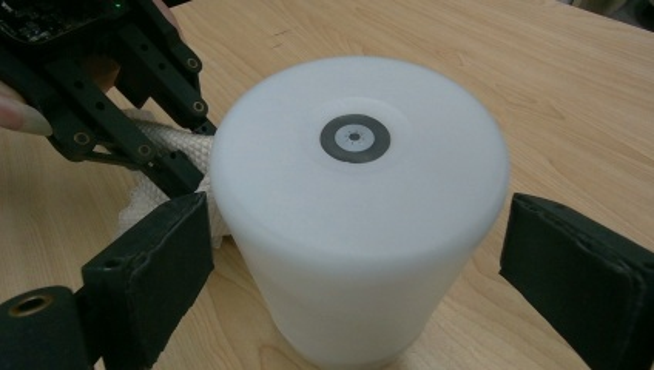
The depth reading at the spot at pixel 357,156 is 9.2 centimeters.
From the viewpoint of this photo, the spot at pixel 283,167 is 9.1 centimeters away.
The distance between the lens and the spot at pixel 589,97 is 27.7 centimeters.
